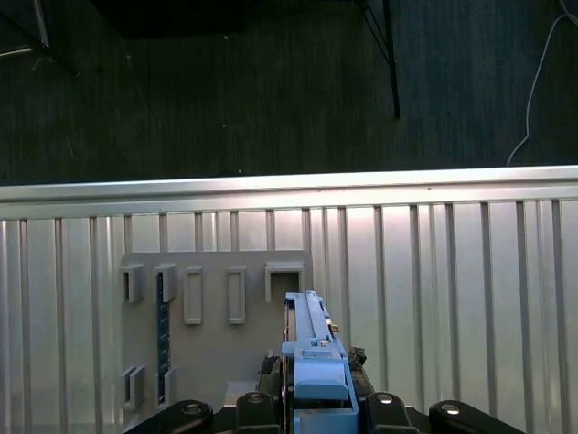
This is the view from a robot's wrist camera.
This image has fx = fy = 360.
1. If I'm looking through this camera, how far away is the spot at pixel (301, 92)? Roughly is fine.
approx. 122 centimeters
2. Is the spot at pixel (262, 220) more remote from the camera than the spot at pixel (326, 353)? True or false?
true
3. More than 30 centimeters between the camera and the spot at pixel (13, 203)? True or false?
true
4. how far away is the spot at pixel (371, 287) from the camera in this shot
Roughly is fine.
approx. 40 centimeters
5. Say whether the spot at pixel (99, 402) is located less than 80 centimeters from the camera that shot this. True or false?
true
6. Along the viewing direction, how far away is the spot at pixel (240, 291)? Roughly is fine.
approx. 38 centimeters
